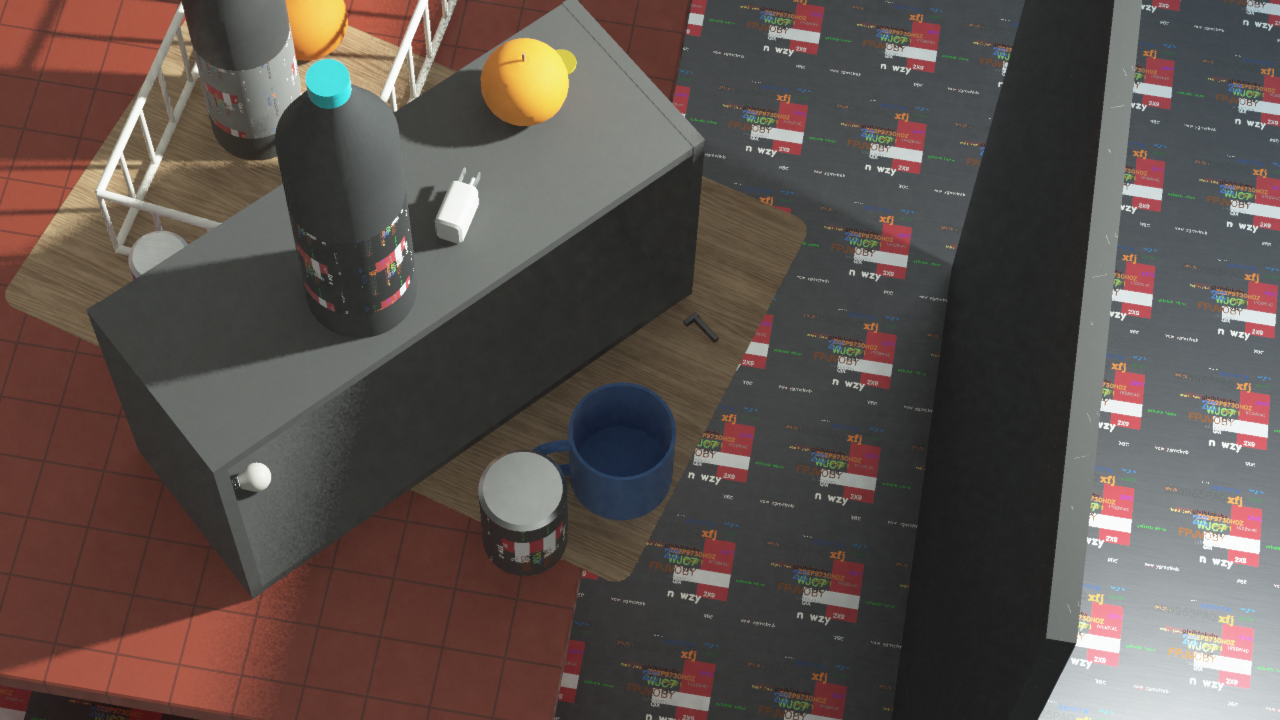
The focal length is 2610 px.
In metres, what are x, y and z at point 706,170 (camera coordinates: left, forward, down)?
(-0.088, 3.458, -0.251)

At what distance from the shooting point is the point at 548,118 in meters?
2.11

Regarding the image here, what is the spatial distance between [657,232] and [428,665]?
433 millimetres

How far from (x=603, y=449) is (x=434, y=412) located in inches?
6.00

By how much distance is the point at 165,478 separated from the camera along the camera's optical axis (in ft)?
7.38

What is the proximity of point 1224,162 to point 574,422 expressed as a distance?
1540mm

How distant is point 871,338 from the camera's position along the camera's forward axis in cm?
335.4

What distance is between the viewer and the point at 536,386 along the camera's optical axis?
231.4 cm

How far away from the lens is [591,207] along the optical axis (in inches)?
82.55

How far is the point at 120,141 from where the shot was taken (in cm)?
230.0

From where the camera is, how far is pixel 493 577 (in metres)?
2.25

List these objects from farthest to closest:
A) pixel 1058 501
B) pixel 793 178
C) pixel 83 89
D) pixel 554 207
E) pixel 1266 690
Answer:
1. pixel 793 178
2. pixel 1266 690
3. pixel 83 89
4. pixel 554 207
5. pixel 1058 501

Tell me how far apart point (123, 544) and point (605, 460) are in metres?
0.42

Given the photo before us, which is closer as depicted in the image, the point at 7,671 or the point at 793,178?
the point at 7,671

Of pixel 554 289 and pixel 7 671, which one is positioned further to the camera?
pixel 554 289

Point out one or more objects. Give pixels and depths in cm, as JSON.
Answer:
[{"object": "can", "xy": [524, 512], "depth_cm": 215.5}, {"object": "mug", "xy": [619, 451], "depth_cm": 229.6}]

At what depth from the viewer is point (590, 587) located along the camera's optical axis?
3.20 metres

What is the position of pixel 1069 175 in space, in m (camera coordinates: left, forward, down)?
(-0.335, 2.034, -0.144)
